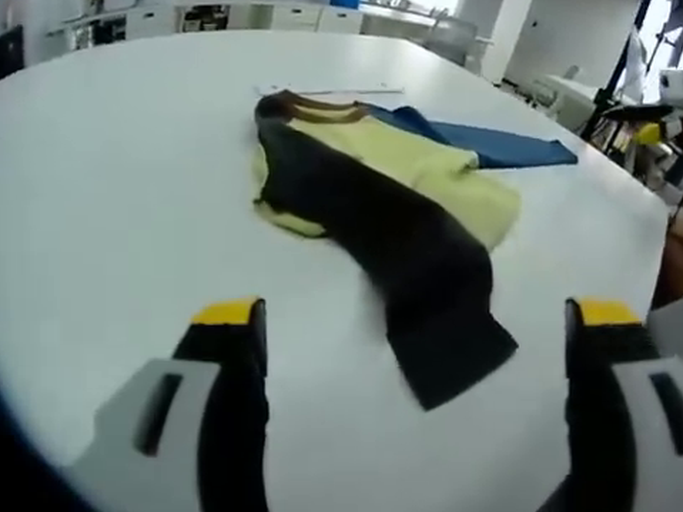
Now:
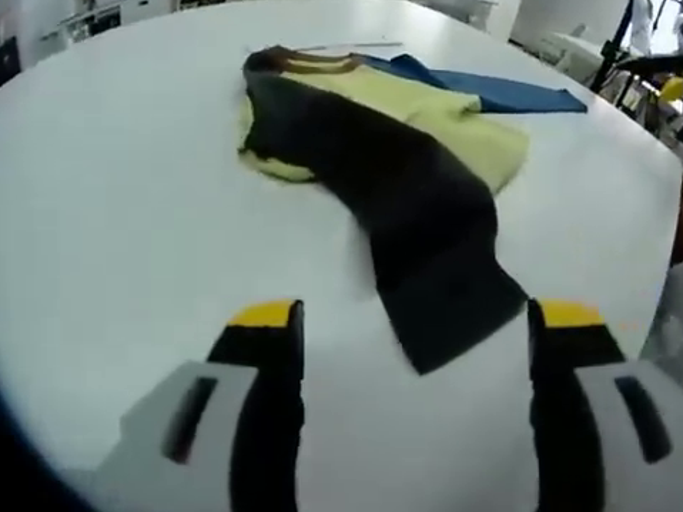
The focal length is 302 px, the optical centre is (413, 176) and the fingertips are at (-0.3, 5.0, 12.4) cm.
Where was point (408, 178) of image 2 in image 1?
[416, 243]
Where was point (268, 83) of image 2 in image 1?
[279, 131]
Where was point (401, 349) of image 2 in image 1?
[409, 388]
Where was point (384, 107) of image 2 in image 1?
[391, 170]
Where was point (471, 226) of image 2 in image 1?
[468, 284]
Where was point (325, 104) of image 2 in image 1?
[337, 164]
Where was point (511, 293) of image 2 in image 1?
[502, 342]
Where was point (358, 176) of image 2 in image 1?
[370, 237]
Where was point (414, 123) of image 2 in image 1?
[419, 188]
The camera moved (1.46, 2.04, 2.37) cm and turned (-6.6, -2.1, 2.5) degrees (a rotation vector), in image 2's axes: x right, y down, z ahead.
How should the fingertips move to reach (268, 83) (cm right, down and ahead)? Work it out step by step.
Match in image 1: (279, 131)
Lens distortion: too large to triangulate
Depth by eye ≈ 27.0 cm
Right of the camera ≈ -14.7 cm
Down from the camera ≈ -9.5 cm
From the fingertips = (right, down, depth) - fingertips = (-14.7, -9.5, 27.0) - (-0.3, 5.0, 12.4) = (-14.4, -14.5, 14.6) cm
Would the fingertips close on that exact spot? no
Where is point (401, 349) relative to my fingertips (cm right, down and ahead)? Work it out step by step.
Match in image 1: (409, 388)
Lens distortion: too large to triangulate
Depth by eye ≈ 14.5 cm
Right of the camera ≈ -0.7 cm
Down from the camera ≈ 9.4 cm
From the fingertips = (right, down, depth) - fingertips = (-0.7, 9.4, 14.5) - (-0.3, 5.0, 12.4) = (-0.4, 4.4, 2.1) cm
Would the fingertips close on that exact spot? no
